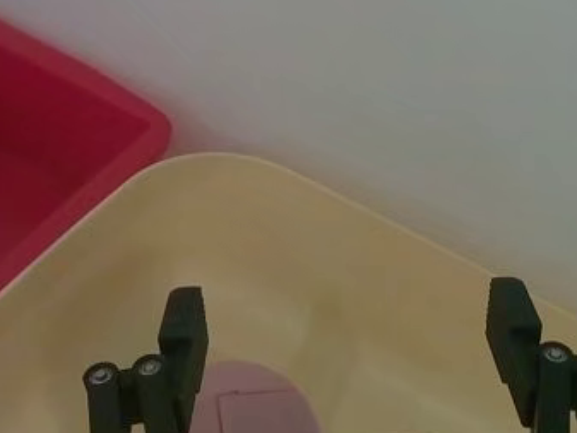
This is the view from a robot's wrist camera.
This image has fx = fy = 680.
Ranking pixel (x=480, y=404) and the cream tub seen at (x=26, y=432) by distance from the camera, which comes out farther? Pixel (x=480, y=404).
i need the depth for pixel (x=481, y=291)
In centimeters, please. 27.0cm.
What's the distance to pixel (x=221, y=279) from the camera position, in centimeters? 31.0cm.
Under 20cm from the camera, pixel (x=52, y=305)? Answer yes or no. No.
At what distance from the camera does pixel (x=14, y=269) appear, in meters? 0.224m.
